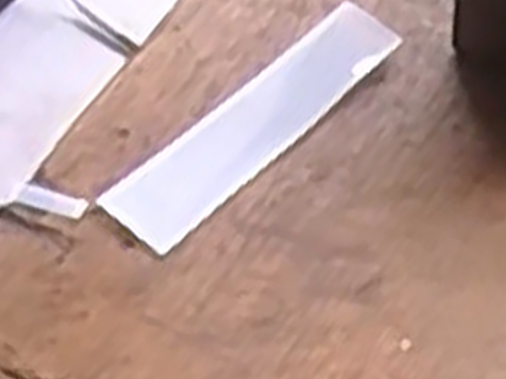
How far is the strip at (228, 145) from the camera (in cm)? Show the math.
Edges: (125, 231), (385, 25)
Physical span: about 11.1 cm
Span in pixels = sqrt((385 - 125)^2 + (231 - 25)^2) = 332 px
Focal length: about 1320 px
Depth = focal length * physical span / span in pixels = 1320 * 11.1 / 332 = 44.1 cm
